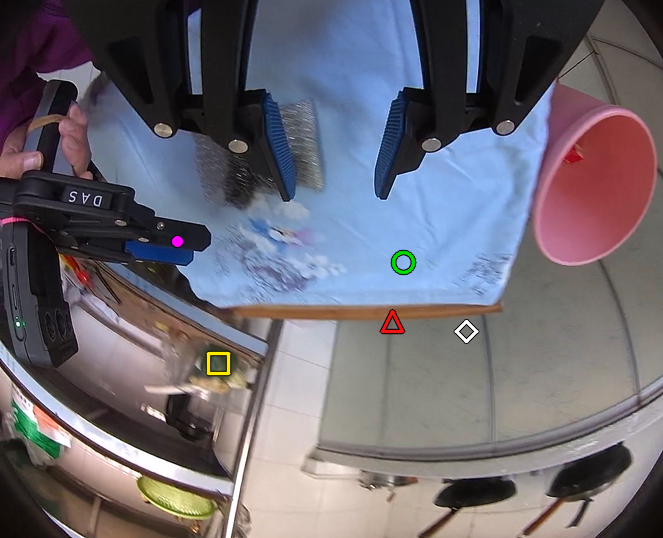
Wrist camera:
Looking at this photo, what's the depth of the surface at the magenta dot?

5.7 inches

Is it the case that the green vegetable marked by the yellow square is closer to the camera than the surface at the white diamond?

yes

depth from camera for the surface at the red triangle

39.2 inches

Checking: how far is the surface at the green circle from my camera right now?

11.9 inches

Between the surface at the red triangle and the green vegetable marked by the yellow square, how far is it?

27.2 inches

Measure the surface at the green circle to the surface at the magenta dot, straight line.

9.7 inches

